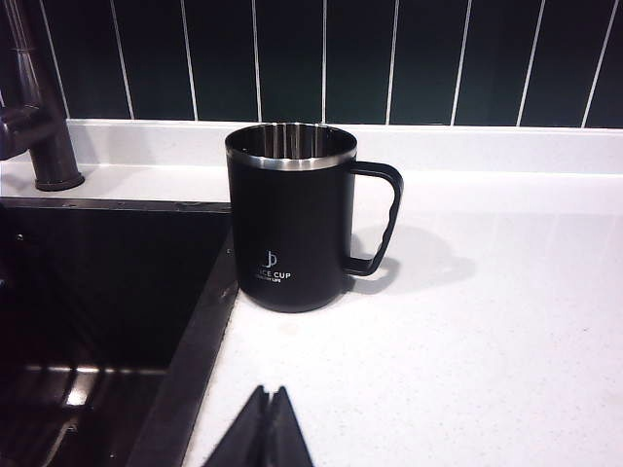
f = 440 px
1. How much more must the gripper move forward for its fingers to be level with the matte black mug seen at <290, 219>?
About 16.5 cm.
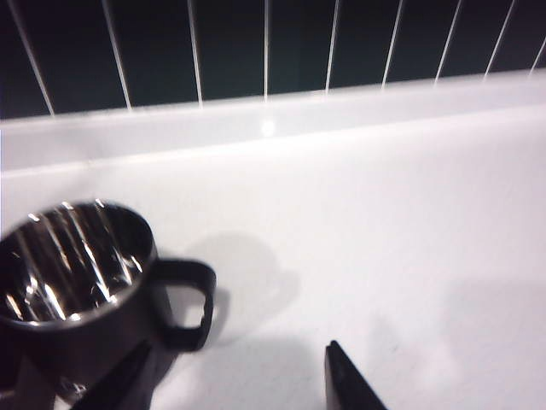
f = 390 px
2. How much more must the gripper move forward for its fingers to be level with the mug seen at <80, 290>?
About 11.7 cm.
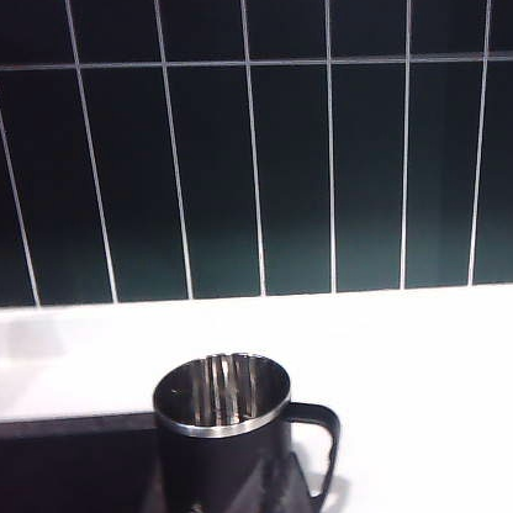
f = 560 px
3. How much more must the gripper move forward for its fingers to be level with the mug seen at <220, 450>?
About 14.8 cm.
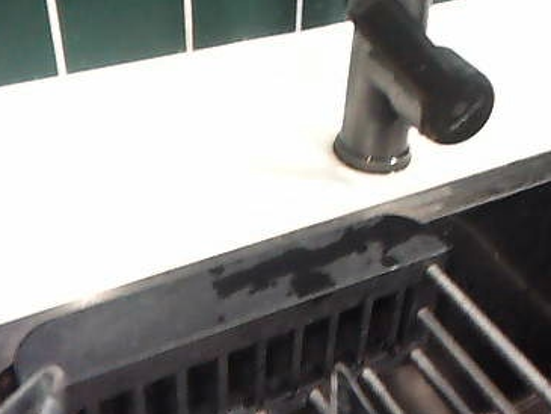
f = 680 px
4. How much more must the gripper move forward for its fingers to be level with the faucet seen at <408, 46>?
About 25.7 cm.
